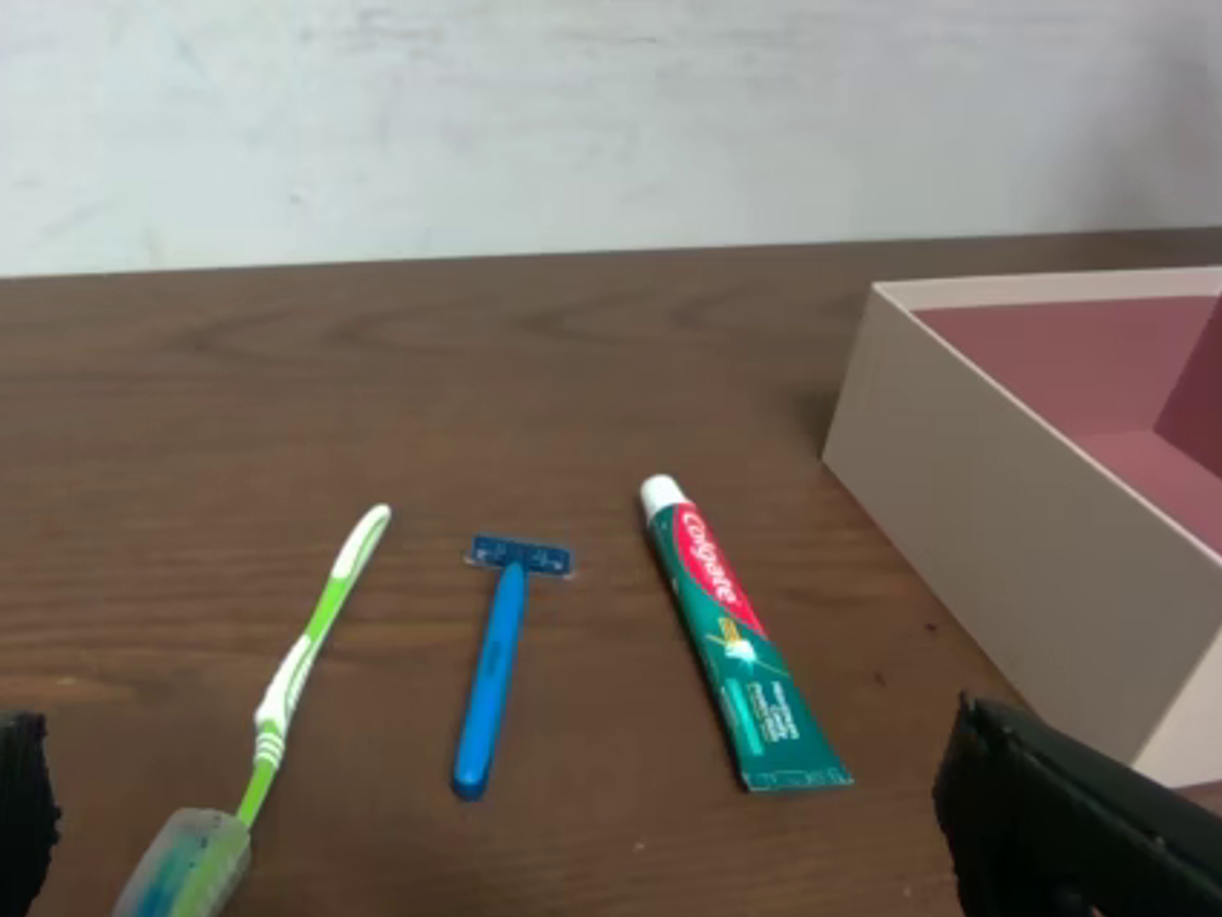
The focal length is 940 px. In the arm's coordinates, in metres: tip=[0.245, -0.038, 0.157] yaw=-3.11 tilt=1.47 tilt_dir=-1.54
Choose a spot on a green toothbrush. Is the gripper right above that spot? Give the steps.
Green toothbrush: at (188, 878)
Where the gripper would land: below the image
Gap right in the image ~ -0.067 m
Gap up in the image ~ 0.079 m
Image right, in the arm's axes = (cos(yaw), sin(yaw)) = (cos(-3.11), sin(-3.11)) = (-1.000, -0.032)
Image up, in the arm's axes = (-sin(yaw), cos(yaw)) = (0.032, -1.000)
Move = gap right * image right + gap up * image up = -0.067 * (-1.000, -0.032) + 0.079 * (0.032, -1.000) = (0.070, -0.077) m
New position = tip + move = (0.245, -0.038) + (0.070, -0.077) = (0.315, -0.115) m
Length of the move = sqrt(0.070**2 + (-0.077)**2) = 0.104 m
Lined up (within 0.02 m)? 0.104 >= 0.02, so no
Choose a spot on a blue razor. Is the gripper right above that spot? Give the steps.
Blue razor: at (501, 553)
Where the gripper would land: below the image
Gap right in the image ~ 0.018 m
Gap up in the image ~ 0.221 m
Image right, in the arm's axes = (cos(yaw), sin(yaw)) = (cos(-3.11), sin(-3.11)) = (-1.000, -0.032)
Image up, in the arm's axes = (-sin(yaw), cos(yaw)) = (0.032, -1.000)
Move = gap right * image right + gap up * image up = 0.018 * (-1.000, -0.032) + 0.221 * (0.032, -1.000) = (-0.011, -0.222) m
New position = tip + move = (0.245, -0.038) + (-0.011, -0.222) = (0.234, -0.260) m
Length of the move = sqrt((-0.011)**2 + (-0.222)**2) = 0.222 m
Lined up (within 0.02 m)? 0.222 >= 0.02, so no
